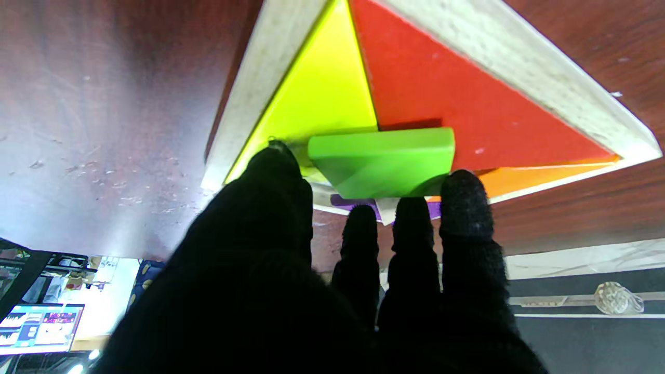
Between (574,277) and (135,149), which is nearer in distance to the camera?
(135,149)

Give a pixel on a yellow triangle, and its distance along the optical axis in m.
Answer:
[317, 98], 0.089 m

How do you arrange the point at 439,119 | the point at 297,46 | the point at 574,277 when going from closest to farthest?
1. the point at 297,46
2. the point at 439,119
3. the point at 574,277

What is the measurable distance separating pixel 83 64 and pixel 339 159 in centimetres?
8.7

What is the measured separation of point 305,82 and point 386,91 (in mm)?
25

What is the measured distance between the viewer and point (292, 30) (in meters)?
0.066

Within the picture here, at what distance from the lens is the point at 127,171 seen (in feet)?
0.505

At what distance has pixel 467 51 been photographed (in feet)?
0.232

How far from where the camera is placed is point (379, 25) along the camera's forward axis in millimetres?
65

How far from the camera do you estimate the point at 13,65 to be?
0.089 metres

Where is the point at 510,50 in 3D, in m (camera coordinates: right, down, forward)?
(0.044, -0.033, 0.070)

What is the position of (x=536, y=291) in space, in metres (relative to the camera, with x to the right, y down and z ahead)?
(0.305, 0.164, 0.427)

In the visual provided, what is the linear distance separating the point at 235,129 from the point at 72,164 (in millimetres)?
113

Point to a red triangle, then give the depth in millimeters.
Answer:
(447, 98), 88 millimeters

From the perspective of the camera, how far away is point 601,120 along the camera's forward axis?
0.094 metres

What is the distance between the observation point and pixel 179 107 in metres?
0.104

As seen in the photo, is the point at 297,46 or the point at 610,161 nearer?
the point at 297,46

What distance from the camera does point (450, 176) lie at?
0.109 metres

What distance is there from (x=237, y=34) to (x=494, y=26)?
2.52 inches
